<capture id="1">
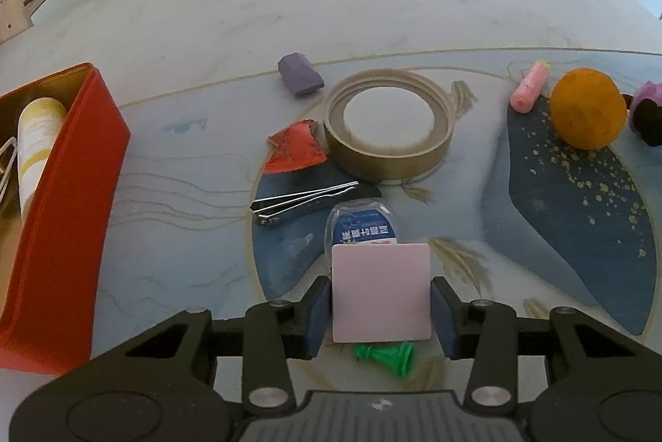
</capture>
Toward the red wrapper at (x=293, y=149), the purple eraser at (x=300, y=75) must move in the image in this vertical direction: down.
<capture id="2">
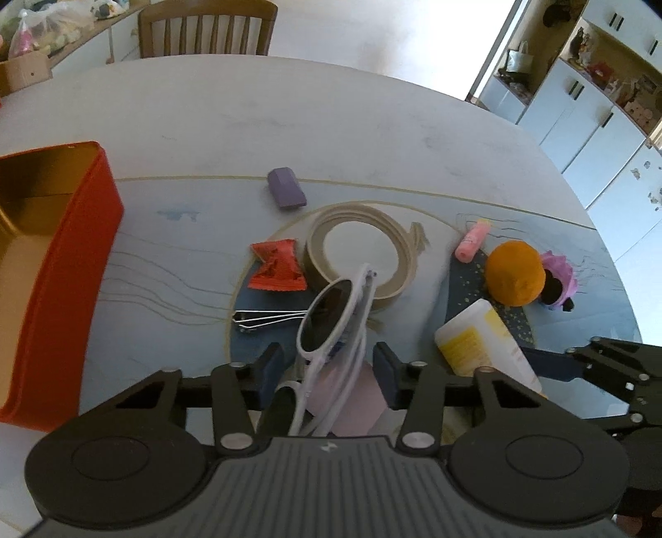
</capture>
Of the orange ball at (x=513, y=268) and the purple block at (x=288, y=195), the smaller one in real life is the purple block.
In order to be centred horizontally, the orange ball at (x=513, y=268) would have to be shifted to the left.
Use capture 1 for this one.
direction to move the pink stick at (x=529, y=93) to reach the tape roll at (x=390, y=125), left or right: left
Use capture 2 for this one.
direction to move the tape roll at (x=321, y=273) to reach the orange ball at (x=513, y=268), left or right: right
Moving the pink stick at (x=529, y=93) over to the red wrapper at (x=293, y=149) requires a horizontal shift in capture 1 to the left.
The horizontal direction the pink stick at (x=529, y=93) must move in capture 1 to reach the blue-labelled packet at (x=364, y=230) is left.
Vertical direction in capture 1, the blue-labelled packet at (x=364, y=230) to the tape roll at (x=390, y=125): up.
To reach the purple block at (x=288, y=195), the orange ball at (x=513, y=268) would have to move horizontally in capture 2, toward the left.
